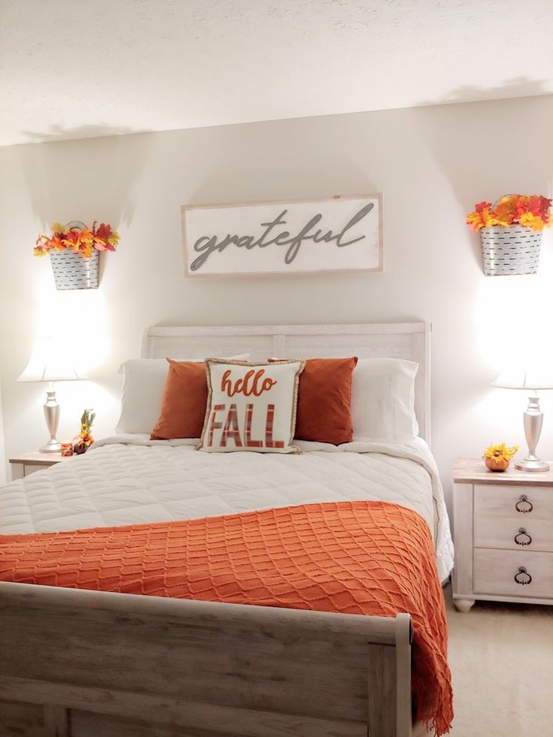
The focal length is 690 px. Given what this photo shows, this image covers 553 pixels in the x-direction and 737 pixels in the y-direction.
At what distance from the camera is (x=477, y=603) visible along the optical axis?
307 centimetres

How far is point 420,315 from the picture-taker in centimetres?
351

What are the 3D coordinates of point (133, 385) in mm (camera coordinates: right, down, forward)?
(-703, 81, 3375)

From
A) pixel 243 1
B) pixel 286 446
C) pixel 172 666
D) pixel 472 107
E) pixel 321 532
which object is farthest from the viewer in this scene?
pixel 472 107

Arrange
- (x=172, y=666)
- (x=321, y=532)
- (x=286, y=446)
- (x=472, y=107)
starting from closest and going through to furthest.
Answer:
(x=172, y=666)
(x=321, y=532)
(x=286, y=446)
(x=472, y=107)

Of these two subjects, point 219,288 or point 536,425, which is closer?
point 536,425

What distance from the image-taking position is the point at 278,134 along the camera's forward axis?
143 inches

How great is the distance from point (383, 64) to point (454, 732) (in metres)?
2.50

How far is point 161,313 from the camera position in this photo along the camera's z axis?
3.86 m

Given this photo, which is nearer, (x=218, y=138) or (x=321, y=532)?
(x=321, y=532)

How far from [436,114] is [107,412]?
240 centimetres

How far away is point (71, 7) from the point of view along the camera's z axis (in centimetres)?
228

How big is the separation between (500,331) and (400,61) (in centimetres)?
138

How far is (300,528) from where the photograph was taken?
1915 mm

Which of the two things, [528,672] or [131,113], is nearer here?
[528,672]

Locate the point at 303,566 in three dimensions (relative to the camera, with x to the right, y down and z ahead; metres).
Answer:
(0.06, 0.47, 1.62)

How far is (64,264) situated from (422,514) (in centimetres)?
253

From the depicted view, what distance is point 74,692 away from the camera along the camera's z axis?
1.46 metres

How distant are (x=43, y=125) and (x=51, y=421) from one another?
159 cm

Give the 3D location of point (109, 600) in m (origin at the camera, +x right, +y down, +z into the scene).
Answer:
(-0.35, 0.48, 1.42)

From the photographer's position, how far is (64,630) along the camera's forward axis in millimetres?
1461

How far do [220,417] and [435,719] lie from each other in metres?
1.67

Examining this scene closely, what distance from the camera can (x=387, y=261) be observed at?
354 cm
